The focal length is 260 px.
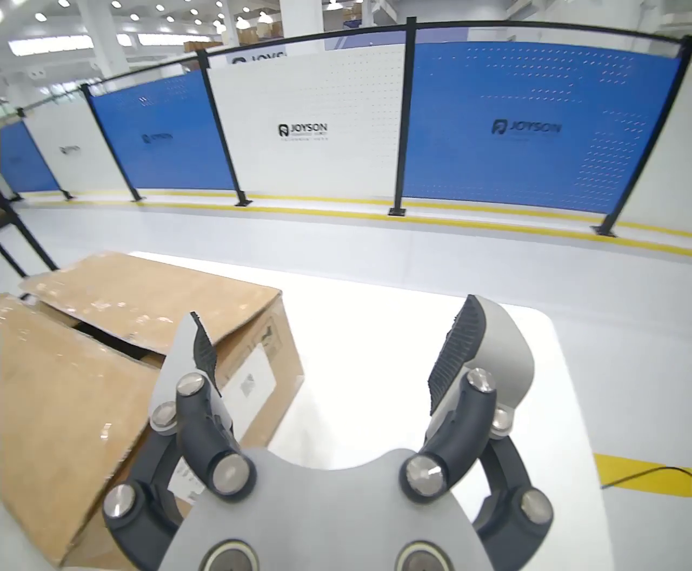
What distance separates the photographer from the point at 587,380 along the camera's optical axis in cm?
93.3

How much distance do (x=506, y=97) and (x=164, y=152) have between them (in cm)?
275.9

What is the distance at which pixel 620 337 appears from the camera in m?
1.089

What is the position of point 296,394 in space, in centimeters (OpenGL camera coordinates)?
(-6.1, -15.2, -36.0)

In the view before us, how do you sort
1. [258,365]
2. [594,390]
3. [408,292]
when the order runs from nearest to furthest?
[258,365]
[408,292]
[594,390]

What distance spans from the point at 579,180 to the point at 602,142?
251 mm

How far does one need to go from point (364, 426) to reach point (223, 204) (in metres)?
2.562

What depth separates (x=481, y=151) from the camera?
1.749 m

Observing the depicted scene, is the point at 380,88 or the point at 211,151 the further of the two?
the point at 211,151

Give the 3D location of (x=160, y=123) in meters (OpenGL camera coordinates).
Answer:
(-1.561, 1.387, -2.181)

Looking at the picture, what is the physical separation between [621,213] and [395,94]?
5.754ft

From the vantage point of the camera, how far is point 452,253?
1.673 m

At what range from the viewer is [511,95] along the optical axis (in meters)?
1.505

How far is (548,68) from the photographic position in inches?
53.57

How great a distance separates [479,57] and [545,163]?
78.8cm

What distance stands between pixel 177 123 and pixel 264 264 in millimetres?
1609

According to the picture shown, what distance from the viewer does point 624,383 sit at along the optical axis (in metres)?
0.912

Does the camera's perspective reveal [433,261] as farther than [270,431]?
Yes

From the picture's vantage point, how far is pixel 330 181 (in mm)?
2262

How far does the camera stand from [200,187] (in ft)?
8.358

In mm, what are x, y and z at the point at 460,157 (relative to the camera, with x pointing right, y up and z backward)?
(840, 883, -1818)

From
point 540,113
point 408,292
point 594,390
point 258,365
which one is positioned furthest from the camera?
point 540,113

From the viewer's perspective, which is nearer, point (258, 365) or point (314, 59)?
point (258, 365)
